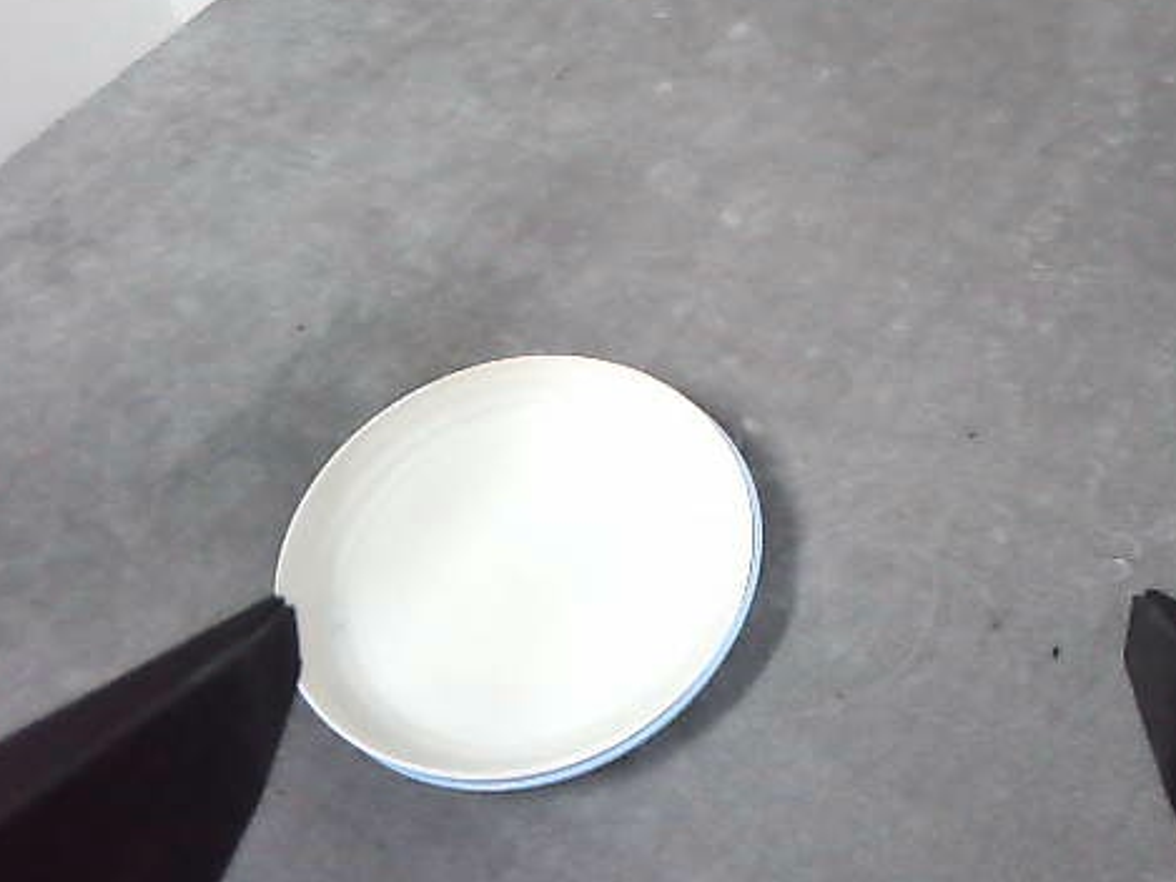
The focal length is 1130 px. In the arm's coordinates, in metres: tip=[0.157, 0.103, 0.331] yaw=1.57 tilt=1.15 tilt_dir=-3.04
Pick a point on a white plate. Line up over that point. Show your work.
White plate: at (517, 577)
Going straight down, the gripper lands: below the image
Gap right in the image ≈ -0.151 m
Gap up in the image ≈ 0.211 m
Image right, in the arm's axes = (cos(yaw), sin(yaw)) = (cos(1.57), sin(1.57)) = (0.001, 1.000)
Image up, in the arm's axes = (-sin(yaw), cos(yaw)) = (-1.000, 0.001)
Move = gap right × image right + gap up × image up = -0.151 × (0.001, 1.000) + 0.211 × (-1.000, 0.001) = (-0.211, -0.151) m
Target = tip + move = (0.157, 0.103) + (-0.211, -0.151) = (-0.054, -0.048) m
Distance to move = √((-0.211)² + (-0.151)²) = 0.259 m
Lined up already (within 0.02 m)? 0.259 ≥ 0.02, so no
